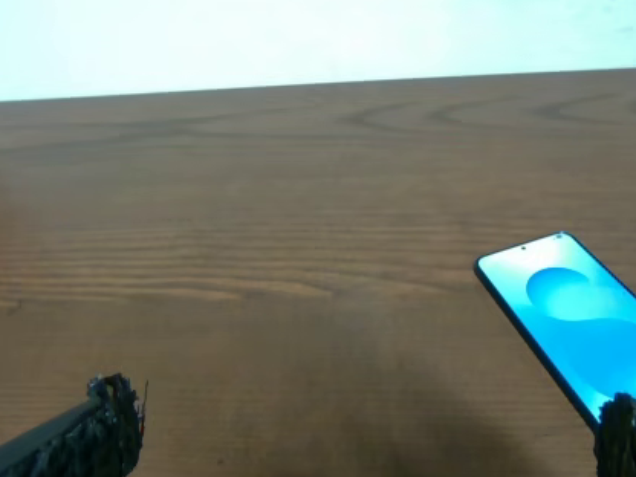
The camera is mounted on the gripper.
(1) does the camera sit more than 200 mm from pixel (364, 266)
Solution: Yes.
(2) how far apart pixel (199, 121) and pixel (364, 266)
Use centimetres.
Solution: About 30.1 cm.
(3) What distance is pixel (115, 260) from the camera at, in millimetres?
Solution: About 384 mm.
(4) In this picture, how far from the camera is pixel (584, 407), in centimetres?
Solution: About 23.3 cm.
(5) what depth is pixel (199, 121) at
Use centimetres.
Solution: About 55.3 cm.
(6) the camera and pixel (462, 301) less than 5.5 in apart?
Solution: No.
